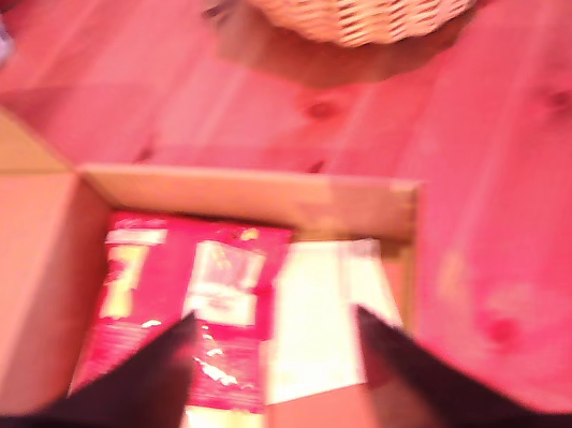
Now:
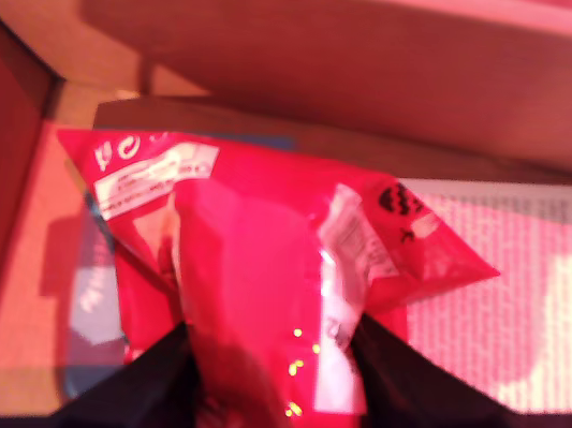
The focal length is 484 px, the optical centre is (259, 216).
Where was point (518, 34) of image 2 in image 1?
[258, 179]
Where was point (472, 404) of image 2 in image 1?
on the gripper
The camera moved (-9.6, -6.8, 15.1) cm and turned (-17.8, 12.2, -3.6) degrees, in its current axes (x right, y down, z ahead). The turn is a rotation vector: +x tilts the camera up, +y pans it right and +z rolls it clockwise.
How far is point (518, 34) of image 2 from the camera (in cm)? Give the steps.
In image 1: (258, 179)
Lens distortion: small
Corrected for the turn = (258, 179) rotated by (17.8, -12.2, 3.6) degrees = (156, 12)
Parallax in x = 156 - 518 = -362 px
Pixels from centre = 156 - 259 = -103 px
Depth = (focal length · move right - pixels from centre · move ahead) / parallax = (484 · (-9.6) - (-103) · 15.1) / (-362) = (-4646.4 - (-1555.3)) / (-362) = -3091.1 / (-362) = 8.5 cm
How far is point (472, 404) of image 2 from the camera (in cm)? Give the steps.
In image 1: it moves with the camera, so can't triangulate
Depth ≈ 8.1 cm
